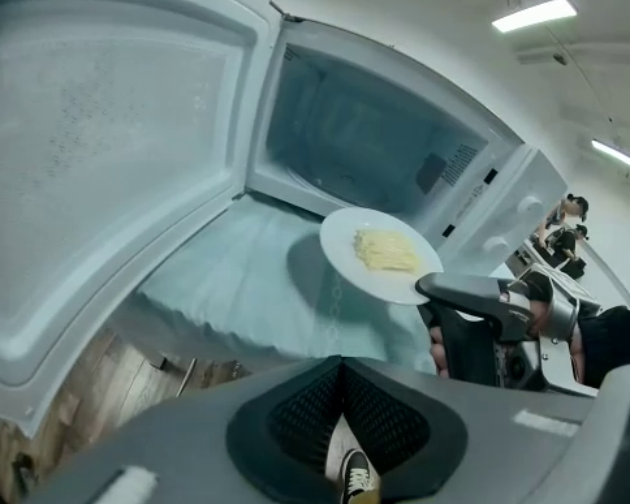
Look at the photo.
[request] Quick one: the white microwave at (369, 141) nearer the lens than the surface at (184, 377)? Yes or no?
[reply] Yes
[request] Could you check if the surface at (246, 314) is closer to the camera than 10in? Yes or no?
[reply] Yes
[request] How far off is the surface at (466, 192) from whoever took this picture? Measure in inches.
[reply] Its depth is about 8.7in.
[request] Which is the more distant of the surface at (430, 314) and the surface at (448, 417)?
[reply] The surface at (430, 314), it's more distant.
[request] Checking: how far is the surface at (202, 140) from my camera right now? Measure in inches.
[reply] 6.8in.
